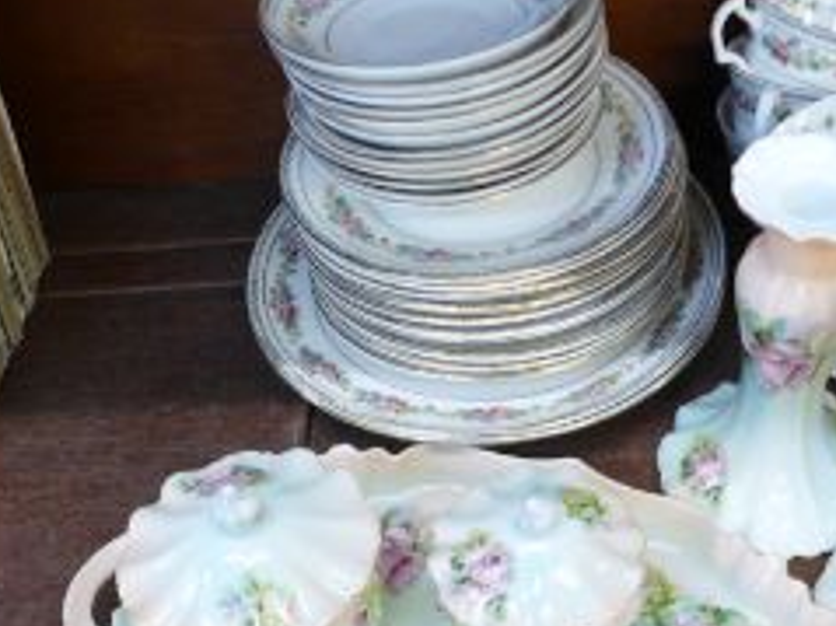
i need the depth for the lidded trinket box at pixel column 253, row 575
No need to be exact. Say it as you would aloud.
Answer: sixty-nine centimetres
